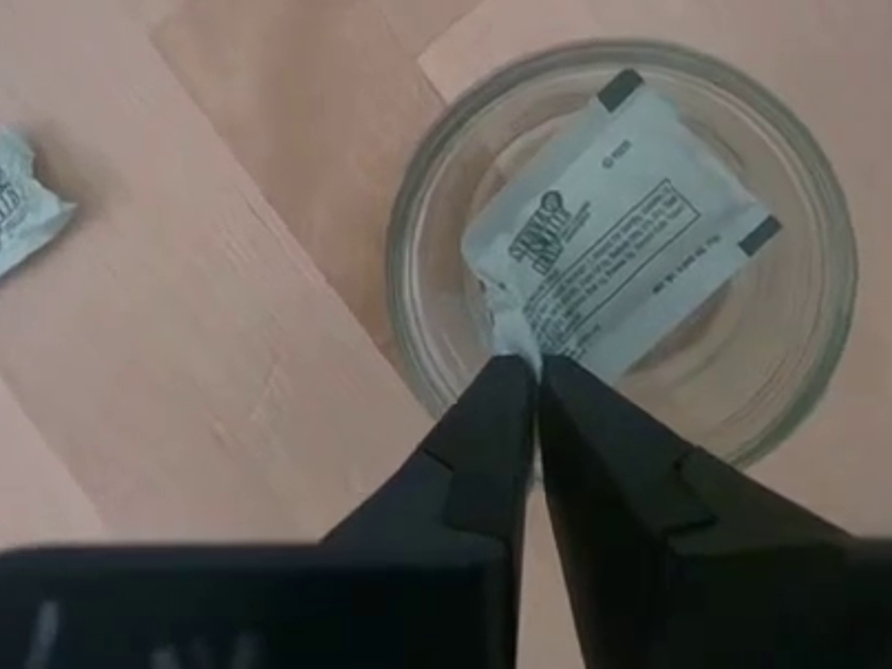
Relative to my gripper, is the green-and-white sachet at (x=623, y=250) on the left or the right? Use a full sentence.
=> For alignment with the green-and-white sachet at (x=623, y=250), the direction of travel is right.
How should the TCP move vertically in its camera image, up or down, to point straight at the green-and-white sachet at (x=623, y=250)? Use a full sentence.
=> To line up on the green-and-white sachet at (x=623, y=250), the camera view shows the gripper should go up.
